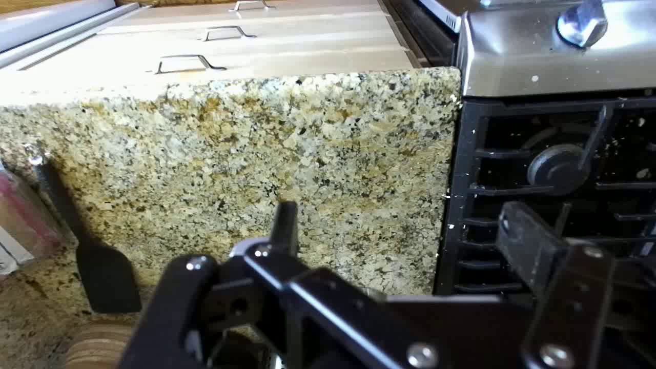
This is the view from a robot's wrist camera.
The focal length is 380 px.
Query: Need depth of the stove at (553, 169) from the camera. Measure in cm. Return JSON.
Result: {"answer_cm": 53.3}
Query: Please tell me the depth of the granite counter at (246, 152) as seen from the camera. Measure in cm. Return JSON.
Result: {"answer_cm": 52.6}
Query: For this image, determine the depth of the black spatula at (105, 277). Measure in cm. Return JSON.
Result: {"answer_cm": 65.4}
